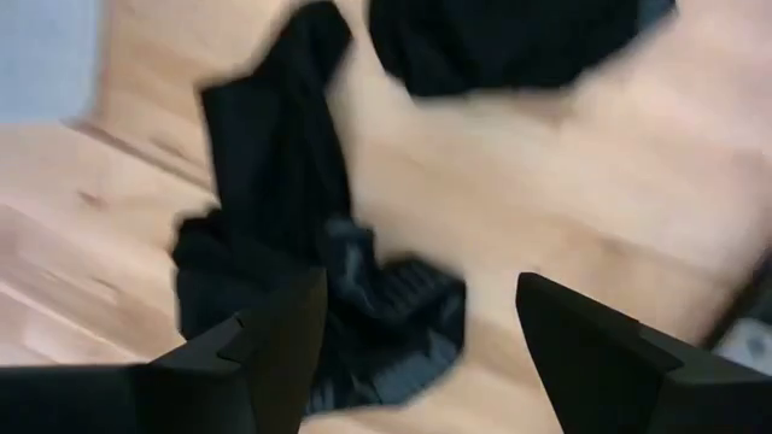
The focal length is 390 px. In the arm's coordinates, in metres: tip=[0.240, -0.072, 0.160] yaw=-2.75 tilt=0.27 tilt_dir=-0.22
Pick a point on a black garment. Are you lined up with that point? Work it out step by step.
Black garment: pixel (456, 46)
Going straight down, the gripper lands at: (456, 197)
Offset right in the picture ≈ -0.002 m
Offset up in the picture ≈ 0.092 m
Picture right, in the arm's axes = (cos(yaw), sin(yaw)) = (cos(-2.75), sin(-2.75)) = (-0.924, -0.382)
Picture up, in the arm's axes = (-sin(yaw), cos(yaw)) = (0.382, -0.924)
Move = offset right × picture right + offset up × picture up = -0.002 × (-0.924, -0.382) + 0.092 × (0.382, -0.924) = (0.037, -0.084) m
Goal = tip + move = (0.240, -0.072) + (0.037, -0.084) = (0.277, -0.156) m
Length of the move = √(0.037² + (-0.084)²) = 0.092 m
Lined up (within 0.02 m)? 0.092 ≥ 0.02, so no
